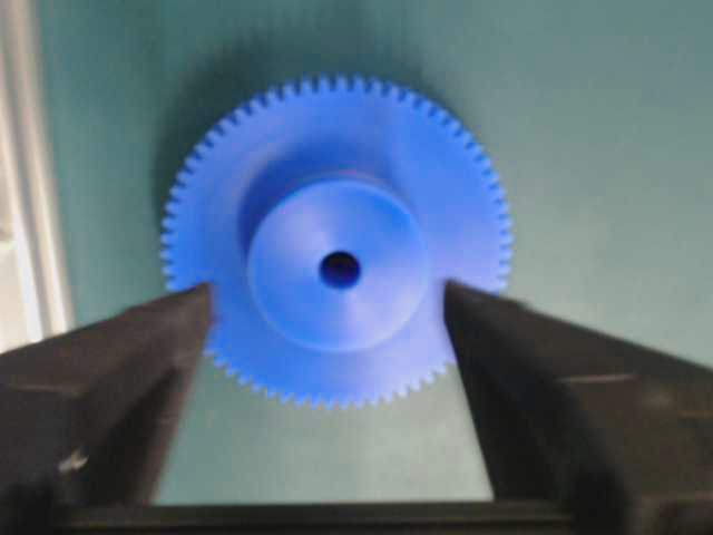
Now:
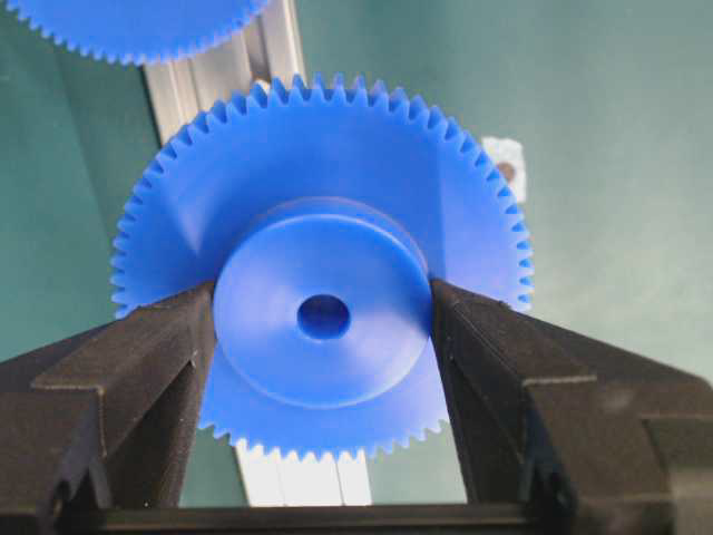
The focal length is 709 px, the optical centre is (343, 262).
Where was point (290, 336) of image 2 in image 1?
moved
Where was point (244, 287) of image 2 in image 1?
moved
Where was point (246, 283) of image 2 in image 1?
moved
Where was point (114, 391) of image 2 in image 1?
on the gripper
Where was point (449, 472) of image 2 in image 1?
out of view
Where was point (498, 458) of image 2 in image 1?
on the gripper
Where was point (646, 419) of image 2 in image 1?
on the gripper
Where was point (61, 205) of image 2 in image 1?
out of view
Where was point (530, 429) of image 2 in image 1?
on the gripper
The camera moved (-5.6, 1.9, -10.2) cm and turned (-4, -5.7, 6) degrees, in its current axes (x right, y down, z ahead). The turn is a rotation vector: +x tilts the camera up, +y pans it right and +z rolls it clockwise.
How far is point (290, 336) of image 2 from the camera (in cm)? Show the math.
Same point in image 1: it moved, so can't triangulate
Estimated depth ≈ 16.2 cm
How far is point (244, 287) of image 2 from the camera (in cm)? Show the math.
Same point in image 1: it moved, so can't triangulate
Estimated depth ≈ 15.7 cm
